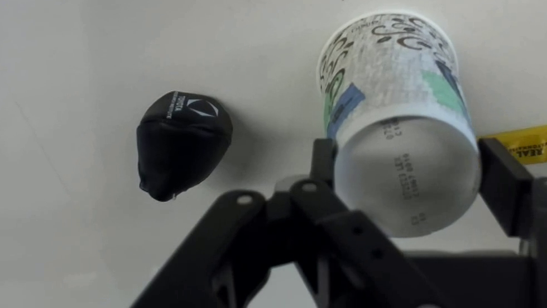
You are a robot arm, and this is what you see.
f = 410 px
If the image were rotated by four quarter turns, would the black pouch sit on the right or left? left
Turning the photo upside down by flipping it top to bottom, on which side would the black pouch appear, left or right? left
